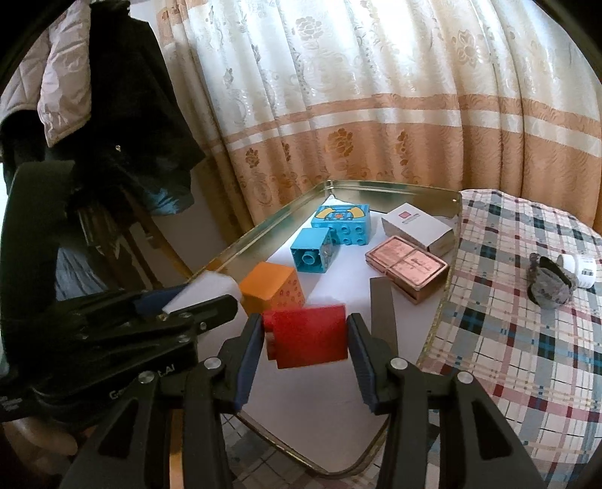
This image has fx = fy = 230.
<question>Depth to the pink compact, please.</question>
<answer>17.2 cm</answer>
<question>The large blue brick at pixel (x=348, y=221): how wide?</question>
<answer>6.5 cm</answer>
